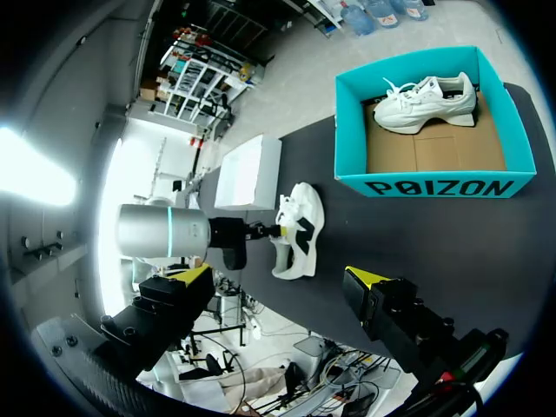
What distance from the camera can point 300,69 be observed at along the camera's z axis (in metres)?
2.039

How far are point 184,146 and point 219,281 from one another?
389.0 cm

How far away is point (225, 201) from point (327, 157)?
0.604 m

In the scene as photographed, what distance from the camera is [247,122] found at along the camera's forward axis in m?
2.899

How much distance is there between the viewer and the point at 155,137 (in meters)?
3.875

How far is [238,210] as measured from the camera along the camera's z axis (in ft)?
3.013

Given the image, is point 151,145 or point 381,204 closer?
point 381,204

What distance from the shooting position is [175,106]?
3.807 metres

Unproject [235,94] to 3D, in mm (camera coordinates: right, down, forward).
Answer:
(-934, -2359, 3341)

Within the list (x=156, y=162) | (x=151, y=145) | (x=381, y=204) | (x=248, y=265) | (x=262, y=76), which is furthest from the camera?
(x=151, y=145)

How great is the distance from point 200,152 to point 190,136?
22.59 inches

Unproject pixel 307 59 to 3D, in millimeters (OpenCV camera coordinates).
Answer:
(382, -2029, 1959)

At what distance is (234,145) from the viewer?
3103 millimetres

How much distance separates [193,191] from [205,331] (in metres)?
1.554

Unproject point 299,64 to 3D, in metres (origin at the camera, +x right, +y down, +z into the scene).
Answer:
(0.281, -2.014, 2.074)

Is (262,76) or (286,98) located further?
(262,76)

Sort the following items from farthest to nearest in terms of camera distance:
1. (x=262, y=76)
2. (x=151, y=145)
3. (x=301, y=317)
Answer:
1. (x=151, y=145)
2. (x=262, y=76)
3. (x=301, y=317)

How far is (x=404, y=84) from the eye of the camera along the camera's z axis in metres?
0.284

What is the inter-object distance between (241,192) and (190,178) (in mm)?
2628

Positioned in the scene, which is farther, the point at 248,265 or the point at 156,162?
the point at 156,162

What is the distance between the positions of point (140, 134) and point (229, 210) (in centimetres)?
468.1

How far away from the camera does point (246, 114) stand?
3.000m

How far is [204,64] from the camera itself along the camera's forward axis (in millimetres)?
2286
